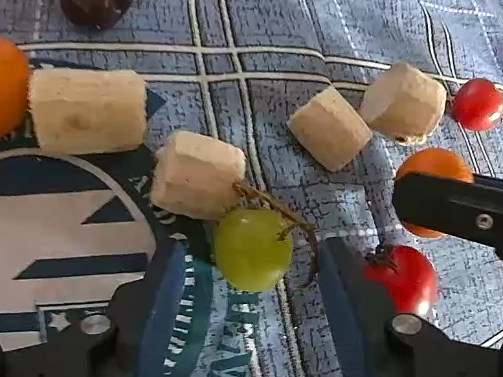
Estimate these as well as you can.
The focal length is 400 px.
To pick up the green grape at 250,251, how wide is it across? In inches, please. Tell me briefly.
For the green grape at 250,251, the width is 0.9 inches.

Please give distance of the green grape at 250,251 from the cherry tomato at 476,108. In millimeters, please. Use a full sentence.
Measured in 3D, the distance from the green grape at 250,251 to the cherry tomato at 476,108 is 162 millimeters.

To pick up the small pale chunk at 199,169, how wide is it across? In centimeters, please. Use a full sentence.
The estimated width of the small pale chunk at 199,169 is 2.5 centimeters.

